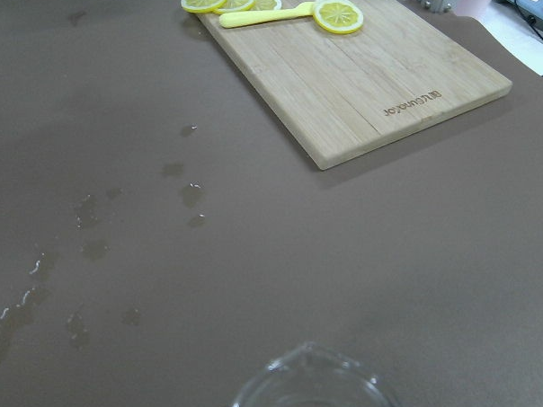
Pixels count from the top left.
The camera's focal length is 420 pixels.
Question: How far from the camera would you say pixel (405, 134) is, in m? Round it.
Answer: From the lens, pixel (405, 134) is about 0.40 metres away.

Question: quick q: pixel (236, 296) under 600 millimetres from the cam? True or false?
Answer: True

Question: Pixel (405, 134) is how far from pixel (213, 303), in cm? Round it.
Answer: In the real scene, pixel (213, 303) and pixel (405, 134) are separated by 24 centimetres, point to point.

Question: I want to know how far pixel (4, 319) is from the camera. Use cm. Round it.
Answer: The distance from the camera to pixel (4, 319) is 29 centimetres.

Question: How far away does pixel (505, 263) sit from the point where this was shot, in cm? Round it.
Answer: Pixel (505, 263) has a depth from the camera of 33 centimetres.

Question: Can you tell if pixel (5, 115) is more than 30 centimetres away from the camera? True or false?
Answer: True

